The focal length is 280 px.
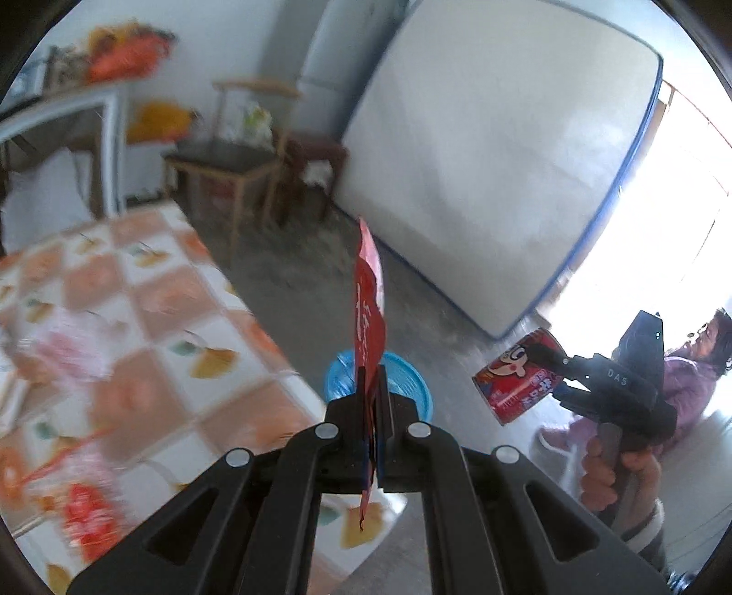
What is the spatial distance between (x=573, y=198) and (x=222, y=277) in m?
1.21

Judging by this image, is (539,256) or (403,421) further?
(539,256)

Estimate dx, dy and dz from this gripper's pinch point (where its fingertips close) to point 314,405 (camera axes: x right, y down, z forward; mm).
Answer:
(-51, 63, 137)

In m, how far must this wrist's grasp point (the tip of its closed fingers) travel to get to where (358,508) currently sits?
0.14

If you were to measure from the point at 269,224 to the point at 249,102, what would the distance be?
3.520 ft

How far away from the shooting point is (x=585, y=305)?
167.3 cm

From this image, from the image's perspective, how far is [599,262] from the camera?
1.55 m

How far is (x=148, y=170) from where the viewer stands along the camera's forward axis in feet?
3.45

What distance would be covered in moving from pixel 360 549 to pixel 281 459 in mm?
182

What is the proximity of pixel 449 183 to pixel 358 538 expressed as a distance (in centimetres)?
132.0

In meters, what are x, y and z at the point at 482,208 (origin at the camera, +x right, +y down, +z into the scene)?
(0.514, -0.436, 1.110)

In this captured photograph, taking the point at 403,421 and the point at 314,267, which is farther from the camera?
the point at 314,267

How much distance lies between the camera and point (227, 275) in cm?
96.1

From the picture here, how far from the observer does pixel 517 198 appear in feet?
3.28

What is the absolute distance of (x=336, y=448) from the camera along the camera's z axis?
0.07 m

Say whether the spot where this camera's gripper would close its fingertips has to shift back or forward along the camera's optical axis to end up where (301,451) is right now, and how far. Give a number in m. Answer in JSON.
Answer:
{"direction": "back", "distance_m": 0.064}

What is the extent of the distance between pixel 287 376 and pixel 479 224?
44.65 inches

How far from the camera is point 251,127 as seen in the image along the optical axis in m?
1.35

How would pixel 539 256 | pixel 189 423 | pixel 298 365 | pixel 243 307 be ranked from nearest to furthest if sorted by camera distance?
pixel 189 423 < pixel 243 307 < pixel 298 365 < pixel 539 256

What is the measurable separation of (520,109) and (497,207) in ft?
1.59

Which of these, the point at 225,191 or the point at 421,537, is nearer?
the point at 421,537

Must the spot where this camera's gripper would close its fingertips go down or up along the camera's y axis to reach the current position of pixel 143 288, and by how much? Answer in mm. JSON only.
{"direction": "up", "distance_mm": 59}

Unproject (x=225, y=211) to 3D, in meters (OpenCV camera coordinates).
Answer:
(-0.700, -0.483, 1.223)

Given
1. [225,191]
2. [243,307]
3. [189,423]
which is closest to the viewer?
[189,423]

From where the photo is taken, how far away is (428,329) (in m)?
1.14

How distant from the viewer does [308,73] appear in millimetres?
1133

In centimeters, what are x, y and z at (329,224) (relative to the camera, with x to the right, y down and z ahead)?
(-20.3, -46.2, 149.3)
